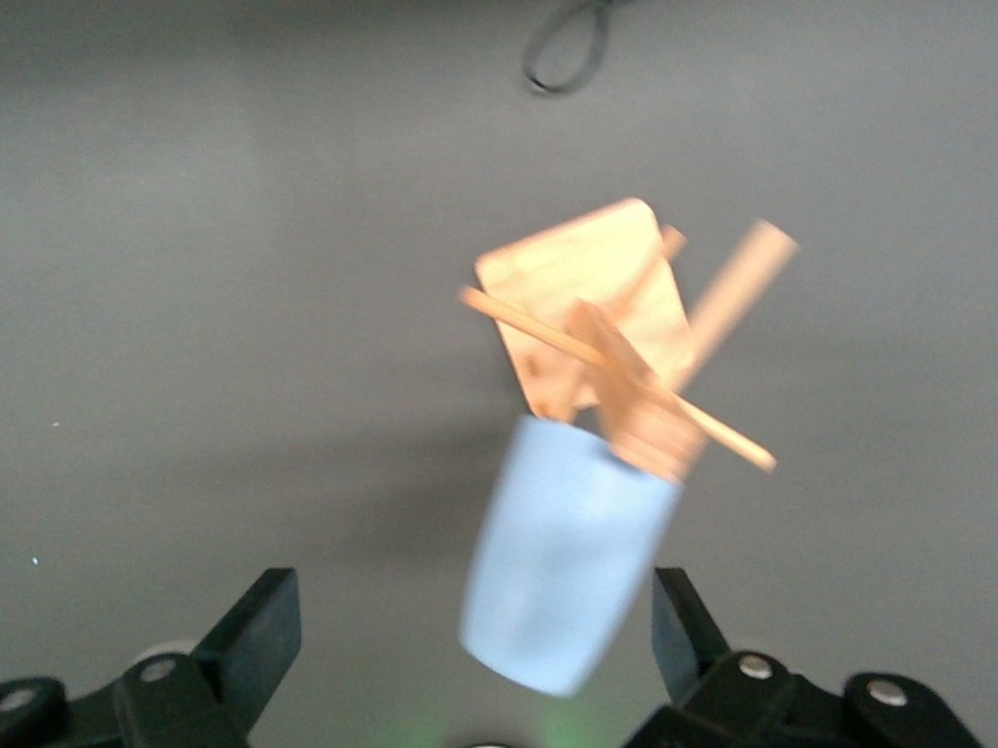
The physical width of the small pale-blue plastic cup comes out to 0.07 m.
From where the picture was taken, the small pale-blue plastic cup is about 0.25 m away.
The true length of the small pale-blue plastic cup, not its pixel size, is 0.11 m.
